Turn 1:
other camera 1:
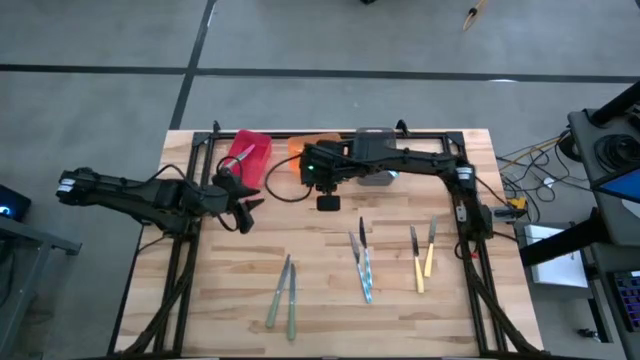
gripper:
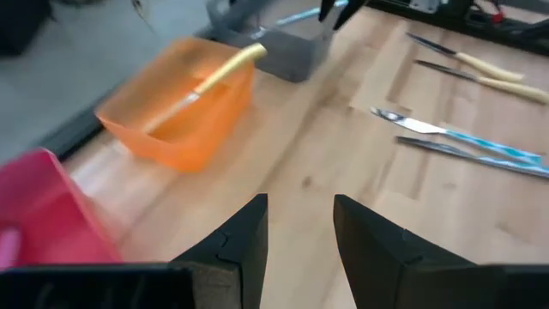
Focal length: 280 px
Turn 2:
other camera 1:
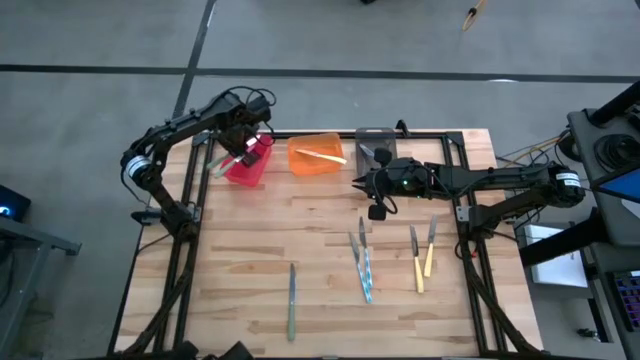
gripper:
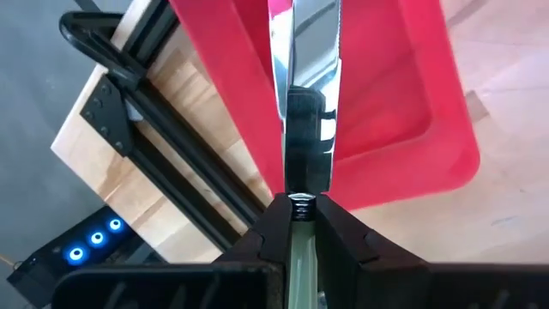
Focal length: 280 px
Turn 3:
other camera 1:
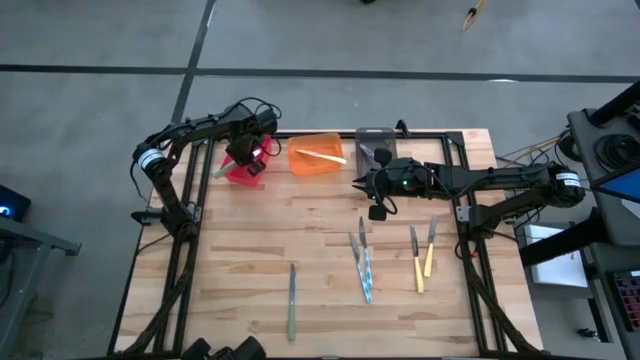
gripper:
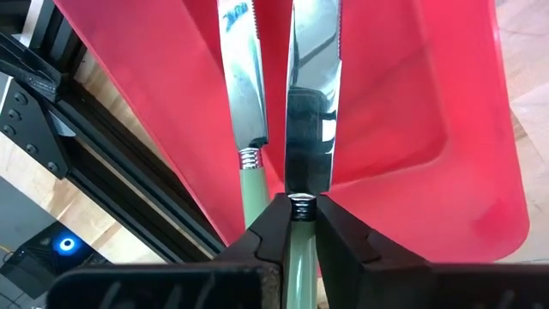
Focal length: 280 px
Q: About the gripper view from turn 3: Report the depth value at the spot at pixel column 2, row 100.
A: 22.0 cm
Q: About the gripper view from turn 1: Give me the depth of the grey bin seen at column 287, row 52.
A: 42.3 cm
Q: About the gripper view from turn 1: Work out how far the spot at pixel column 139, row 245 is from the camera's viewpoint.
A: 29.7 cm
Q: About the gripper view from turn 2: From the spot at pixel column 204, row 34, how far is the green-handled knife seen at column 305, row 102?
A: 10.8 cm
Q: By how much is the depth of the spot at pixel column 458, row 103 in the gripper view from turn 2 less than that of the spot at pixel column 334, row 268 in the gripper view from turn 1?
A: 13.8 cm
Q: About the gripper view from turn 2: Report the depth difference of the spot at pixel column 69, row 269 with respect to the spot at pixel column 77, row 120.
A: 101.7 cm
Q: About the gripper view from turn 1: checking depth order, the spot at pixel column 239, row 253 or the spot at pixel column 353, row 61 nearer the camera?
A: the spot at pixel column 239, row 253
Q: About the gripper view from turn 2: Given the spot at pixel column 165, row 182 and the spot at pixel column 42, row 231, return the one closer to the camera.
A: the spot at pixel column 165, row 182
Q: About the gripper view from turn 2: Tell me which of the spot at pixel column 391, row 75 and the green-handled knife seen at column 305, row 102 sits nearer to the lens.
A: the green-handled knife seen at column 305, row 102
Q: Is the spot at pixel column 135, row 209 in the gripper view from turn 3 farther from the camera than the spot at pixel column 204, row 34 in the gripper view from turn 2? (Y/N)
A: Y
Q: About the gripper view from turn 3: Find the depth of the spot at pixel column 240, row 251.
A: 6.3 cm
